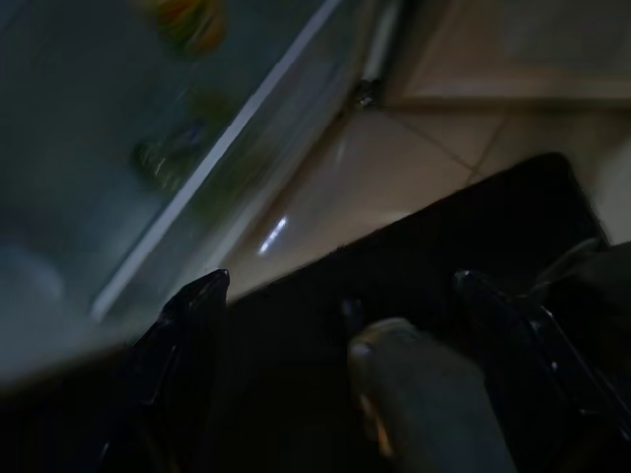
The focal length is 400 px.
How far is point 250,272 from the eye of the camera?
2.245 feet

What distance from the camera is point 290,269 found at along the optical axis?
687 millimetres

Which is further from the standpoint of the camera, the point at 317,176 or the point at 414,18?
the point at 317,176

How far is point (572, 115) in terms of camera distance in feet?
2.624

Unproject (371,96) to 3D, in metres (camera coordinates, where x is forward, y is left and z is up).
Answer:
(0.694, -0.096, 0.249)

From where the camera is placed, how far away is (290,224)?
27.54 inches

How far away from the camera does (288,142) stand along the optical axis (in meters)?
0.609

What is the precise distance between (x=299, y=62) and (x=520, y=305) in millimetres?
436

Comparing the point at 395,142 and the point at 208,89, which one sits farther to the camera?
the point at 395,142

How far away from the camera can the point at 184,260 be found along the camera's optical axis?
1.833 feet

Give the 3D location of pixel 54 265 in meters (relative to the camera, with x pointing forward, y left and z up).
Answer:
(0.409, 0.277, -0.031)

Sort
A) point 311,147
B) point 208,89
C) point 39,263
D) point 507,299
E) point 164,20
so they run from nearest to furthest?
1. point 507,299
2. point 164,20
3. point 39,263
4. point 208,89
5. point 311,147

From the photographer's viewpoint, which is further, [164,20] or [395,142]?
[395,142]

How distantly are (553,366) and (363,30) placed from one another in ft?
1.818

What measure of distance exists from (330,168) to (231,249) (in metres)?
0.244

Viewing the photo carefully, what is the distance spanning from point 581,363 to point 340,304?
0.617m

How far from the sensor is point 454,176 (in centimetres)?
73.3

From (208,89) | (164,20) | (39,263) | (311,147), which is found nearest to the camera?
(164,20)

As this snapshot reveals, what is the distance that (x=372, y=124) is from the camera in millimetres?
738

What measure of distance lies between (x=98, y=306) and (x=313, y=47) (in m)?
0.367

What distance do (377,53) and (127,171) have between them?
0.394 m

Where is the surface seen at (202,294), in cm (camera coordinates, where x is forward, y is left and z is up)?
(9.3, 2.7, -1.4)

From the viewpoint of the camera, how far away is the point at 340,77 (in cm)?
62.4
